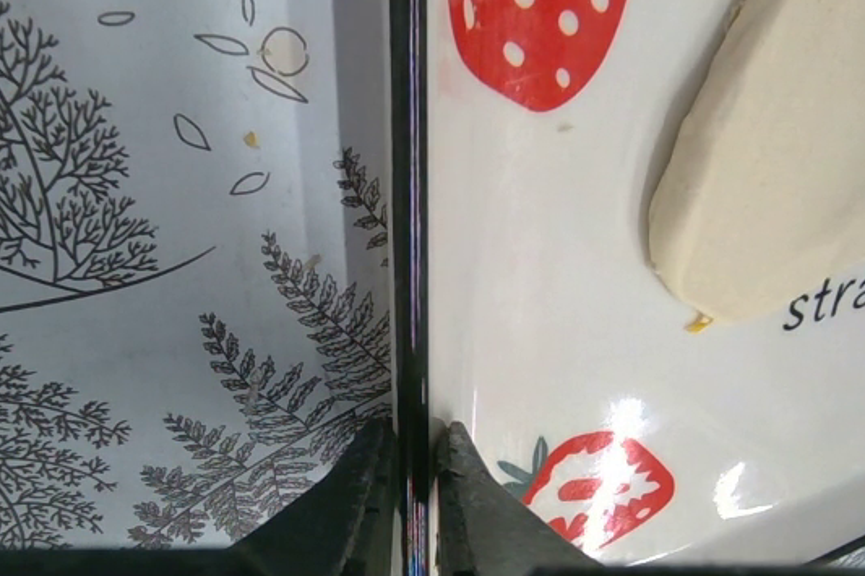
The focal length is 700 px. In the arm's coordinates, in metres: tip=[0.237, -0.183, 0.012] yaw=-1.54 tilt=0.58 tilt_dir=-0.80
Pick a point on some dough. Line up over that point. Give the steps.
Dough: pixel (851, 138)
Spot straight below the gripper: (412, 435)
Gap right in the picture ≈ 0.116 m
Gap up in the picture ≈ 0.052 m
Picture right, in the arm's axes = (cos(yaw), sin(yaw)) = (cos(-1.54), sin(-1.54)) = (0.031, -1.000)
Picture up, in the arm's axes = (-sin(yaw), cos(yaw)) = (1.000, 0.031)
Move = gap right × picture right + gap up × picture up = 0.116 × (0.031, -1.000) + 0.052 × (1.000, 0.031) = (0.056, -0.114) m
Goal = tip + move = (0.237, -0.183) + (0.056, -0.114) = (0.293, -0.297) m
Length of the move = √(0.056² + (-0.114)²) = 0.127 m
Lined up to begin with (within 0.02 m)? 0.127 ≥ 0.02, so no
